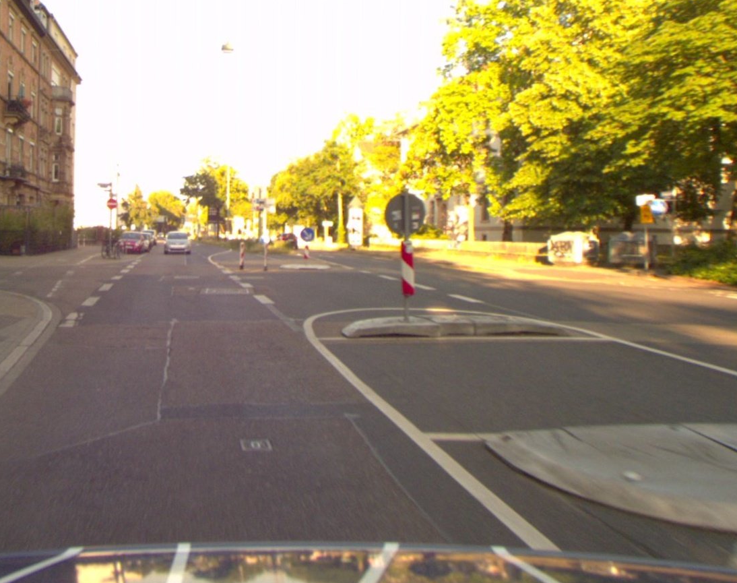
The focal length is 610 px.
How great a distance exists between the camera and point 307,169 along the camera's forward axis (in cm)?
7379

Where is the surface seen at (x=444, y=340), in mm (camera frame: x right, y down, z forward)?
(885, 635, 9150)

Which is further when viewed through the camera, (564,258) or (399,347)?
(564,258)

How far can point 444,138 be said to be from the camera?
137 feet

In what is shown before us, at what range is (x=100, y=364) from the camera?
7099 millimetres

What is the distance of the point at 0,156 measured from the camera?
29.9 m

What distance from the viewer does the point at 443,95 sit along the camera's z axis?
44.1m

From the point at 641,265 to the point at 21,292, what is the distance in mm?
26045

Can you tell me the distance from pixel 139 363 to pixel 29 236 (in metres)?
23.7

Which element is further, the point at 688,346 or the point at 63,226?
the point at 63,226

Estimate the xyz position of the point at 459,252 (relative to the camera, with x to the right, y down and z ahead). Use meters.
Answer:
(5.67, -2.86, 46.87)

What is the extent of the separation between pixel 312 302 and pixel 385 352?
528 centimetres

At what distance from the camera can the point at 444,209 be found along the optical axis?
64.7 meters

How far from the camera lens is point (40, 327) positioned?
365 inches

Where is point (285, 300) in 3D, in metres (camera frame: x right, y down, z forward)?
(-1.88, 0.21, 13.49)

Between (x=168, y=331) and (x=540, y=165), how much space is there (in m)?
30.3

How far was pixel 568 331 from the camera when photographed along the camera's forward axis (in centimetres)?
1060

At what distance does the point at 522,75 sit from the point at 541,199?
12.2 meters

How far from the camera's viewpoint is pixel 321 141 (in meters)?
64.1

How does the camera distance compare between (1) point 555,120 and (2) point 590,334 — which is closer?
(2) point 590,334

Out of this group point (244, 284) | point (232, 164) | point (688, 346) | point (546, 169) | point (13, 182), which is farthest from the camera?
point (232, 164)

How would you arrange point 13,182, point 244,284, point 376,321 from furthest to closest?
point 13,182
point 244,284
point 376,321

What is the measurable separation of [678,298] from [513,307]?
19.9ft
